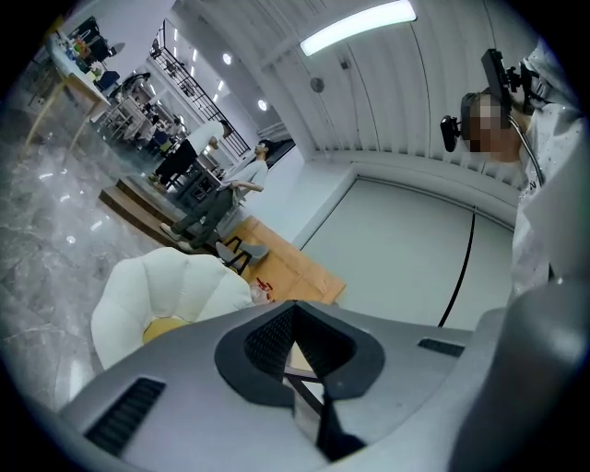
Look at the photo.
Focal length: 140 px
(1) State how much farther from the camera the surface at column 277, row 204 is than the surface at column 291, row 254.
Solution: It's 0.74 meters deeper.
(2) What's the straight distance from the surface at column 268, row 135 over to the surface at column 235, row 218?
Solution: About 6.08 meters, straight-line.
(3) does the surface at column 268, row 135 sit closer to the lens than the surface at column 361, row 114 does
Solution: no
(4) For the surface at column 300, row 229 and the surface at column 265, row 218, whose distance to the camera is larger?
Solution: The surface at column 265, row 218 is further away.
